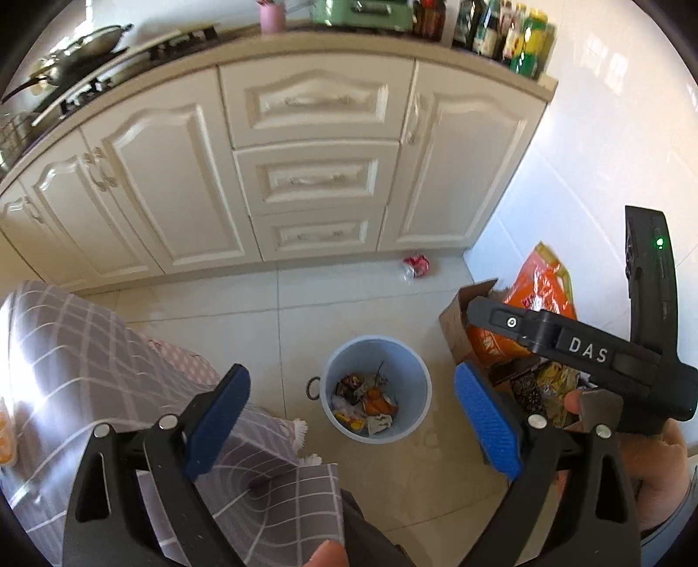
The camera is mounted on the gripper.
Prompt: Estimate how far the light blue bin at [415, 380] lies from the crushed red can at [417, 266] in the physical scene. Answer in mm. No need to be exact. Don't use digits.
Response: four hundred ninety-eight millimetres

Prompt: Estimate how far the spot at pixel [342, 420] lies from the spot at pixel [343, 107] in the physical scene. Answer in mm. No need to be exact. Don't use digits.
Response: seven hundred sixty-four millimetres

Prompt: Estimate how far the spot at pixel [495, 234] lies from the spot at pixel [463, 427] in the physical scene. Answer in mm. No need to be exact. Don't use digits.
Response: six hundred seventy-one millimetres

